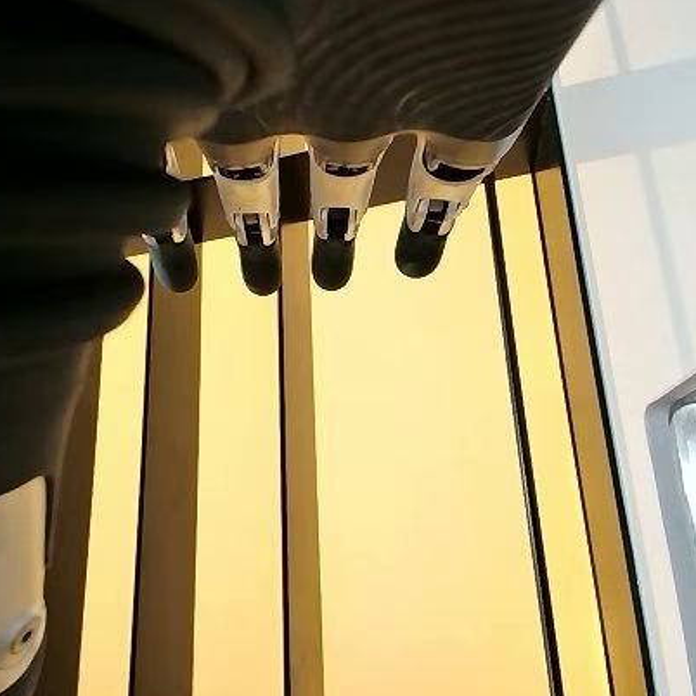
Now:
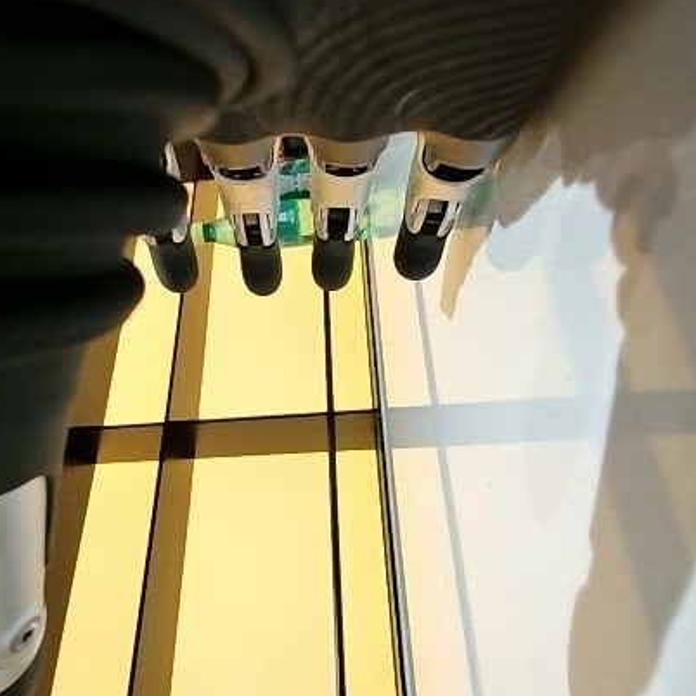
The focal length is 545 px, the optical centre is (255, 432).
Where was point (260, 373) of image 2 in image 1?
hidden
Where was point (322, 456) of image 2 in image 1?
hidden
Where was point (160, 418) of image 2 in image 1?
hidden
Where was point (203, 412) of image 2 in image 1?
hidden
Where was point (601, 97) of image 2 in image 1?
out of view
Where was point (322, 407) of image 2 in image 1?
hidden
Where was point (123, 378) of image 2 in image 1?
hidden
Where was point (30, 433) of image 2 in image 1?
on the gripper
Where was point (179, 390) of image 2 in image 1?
hidden
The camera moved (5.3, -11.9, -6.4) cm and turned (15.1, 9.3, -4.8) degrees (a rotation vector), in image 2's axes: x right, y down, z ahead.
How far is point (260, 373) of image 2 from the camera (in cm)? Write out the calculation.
In image 1: hidden, so can't triangulate
Estimated depth ≈ 72.1 cm
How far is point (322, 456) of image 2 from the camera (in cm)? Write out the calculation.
In image 1: hidden, so can't triangulate
Estimated depth ≈ 66.1 cm
